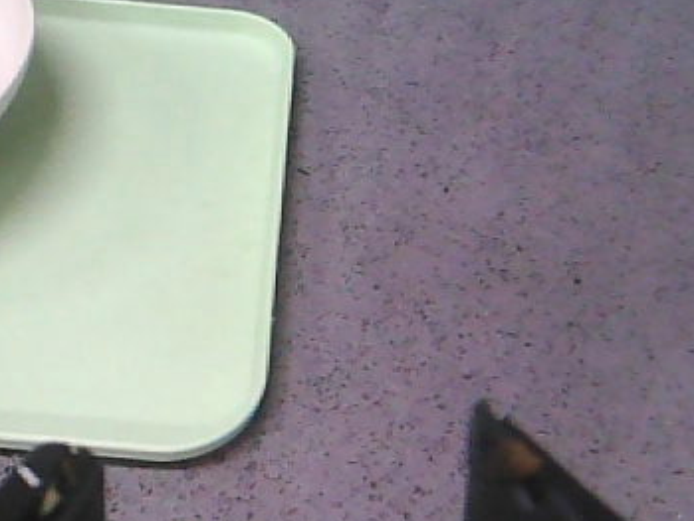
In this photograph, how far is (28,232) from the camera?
1.262ft

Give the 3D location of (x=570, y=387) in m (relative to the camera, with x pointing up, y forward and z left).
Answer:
(-0.046, 0.368, -0.081)

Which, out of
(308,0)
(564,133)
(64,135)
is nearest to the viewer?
(64,135)

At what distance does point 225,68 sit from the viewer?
1.558 ft

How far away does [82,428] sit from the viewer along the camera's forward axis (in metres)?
0.327

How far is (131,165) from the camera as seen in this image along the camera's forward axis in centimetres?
41.9

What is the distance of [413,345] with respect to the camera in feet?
1.223

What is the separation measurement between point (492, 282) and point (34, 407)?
0.606 feet

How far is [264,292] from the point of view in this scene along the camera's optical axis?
1.217ft

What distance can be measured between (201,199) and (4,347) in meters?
0.106

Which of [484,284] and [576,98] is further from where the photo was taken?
[576,98]

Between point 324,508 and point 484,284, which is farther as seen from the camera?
point 484,284

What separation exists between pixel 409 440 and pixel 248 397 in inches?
2.29

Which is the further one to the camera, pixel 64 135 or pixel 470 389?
pixel 64 135

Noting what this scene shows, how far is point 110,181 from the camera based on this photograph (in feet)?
1.348

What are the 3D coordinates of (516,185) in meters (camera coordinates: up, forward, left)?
(0.034, 0.443, -0.075)

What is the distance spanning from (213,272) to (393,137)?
0.122 m

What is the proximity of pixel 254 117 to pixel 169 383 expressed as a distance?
0.509ft

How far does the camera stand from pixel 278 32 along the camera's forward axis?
48.3 cm

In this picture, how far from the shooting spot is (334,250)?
40.2cm

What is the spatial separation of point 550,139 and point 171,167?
0.178 m

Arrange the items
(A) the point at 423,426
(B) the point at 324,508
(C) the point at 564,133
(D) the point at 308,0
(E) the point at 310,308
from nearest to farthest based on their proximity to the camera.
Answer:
(B) the point at 324,508 → (A) the point at 423,426 → (E) the point at 310,308 → (C) the point at 564,133 → (D) the point at 308,0

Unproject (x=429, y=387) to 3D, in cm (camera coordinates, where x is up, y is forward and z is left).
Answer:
(-4.6, 36.1, -3.0)
